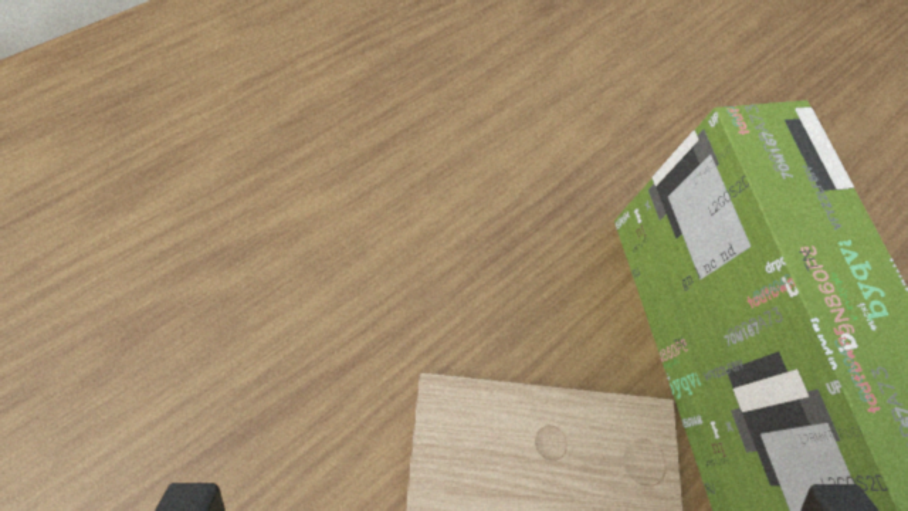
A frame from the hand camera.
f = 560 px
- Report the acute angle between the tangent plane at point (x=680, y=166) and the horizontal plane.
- 90 degrees
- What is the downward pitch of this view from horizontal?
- 65 degrees
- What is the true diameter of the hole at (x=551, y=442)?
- 0.8 in
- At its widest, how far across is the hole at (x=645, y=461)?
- 1.1 in
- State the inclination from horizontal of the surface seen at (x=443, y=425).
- 0 degrees
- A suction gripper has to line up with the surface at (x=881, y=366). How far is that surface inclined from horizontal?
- 0 degrees
